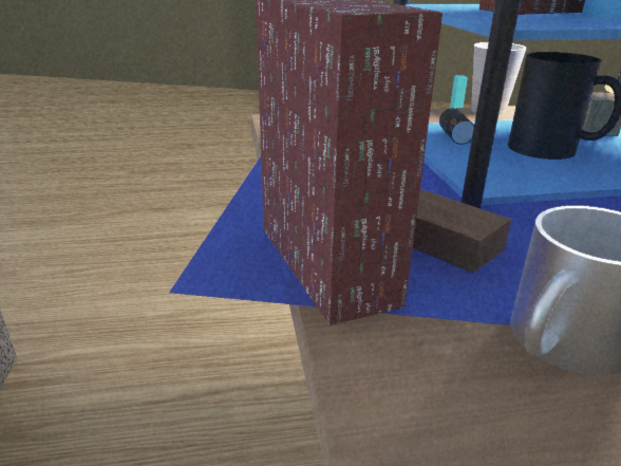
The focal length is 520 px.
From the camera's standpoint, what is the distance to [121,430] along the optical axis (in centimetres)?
105.6

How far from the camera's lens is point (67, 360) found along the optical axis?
4.067 feet

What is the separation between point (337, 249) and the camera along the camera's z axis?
33.4cm

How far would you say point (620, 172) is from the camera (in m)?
0.611

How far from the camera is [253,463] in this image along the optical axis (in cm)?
99.0

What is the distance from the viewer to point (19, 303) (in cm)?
144.3

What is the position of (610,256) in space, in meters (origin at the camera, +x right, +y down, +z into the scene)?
(0.205, 0.016, 0.355)

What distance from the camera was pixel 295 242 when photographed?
40.3 centimetres

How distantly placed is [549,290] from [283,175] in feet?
0.678

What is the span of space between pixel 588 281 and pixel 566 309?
2.3 centimetres

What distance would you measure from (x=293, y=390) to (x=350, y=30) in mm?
1004

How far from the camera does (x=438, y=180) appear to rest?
60.6 cm

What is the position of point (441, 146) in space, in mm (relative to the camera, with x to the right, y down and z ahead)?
(173, -114, 689)

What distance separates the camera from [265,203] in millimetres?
465

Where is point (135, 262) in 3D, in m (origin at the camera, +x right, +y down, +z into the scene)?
(-0.557, 0.095, 1.648)
